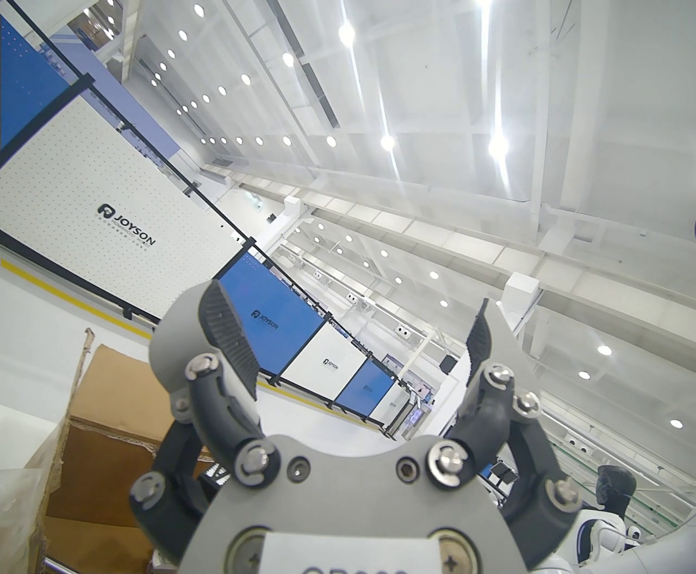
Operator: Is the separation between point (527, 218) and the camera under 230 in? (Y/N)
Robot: N.
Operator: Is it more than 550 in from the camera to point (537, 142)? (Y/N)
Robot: N.
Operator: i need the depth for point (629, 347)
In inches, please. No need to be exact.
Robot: 267 in.
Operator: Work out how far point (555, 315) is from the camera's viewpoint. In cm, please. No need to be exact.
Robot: 786 cm.
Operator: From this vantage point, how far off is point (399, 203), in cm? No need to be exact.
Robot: 1072 cm.
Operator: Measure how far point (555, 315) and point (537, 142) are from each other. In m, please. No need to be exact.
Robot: 5.07 m.
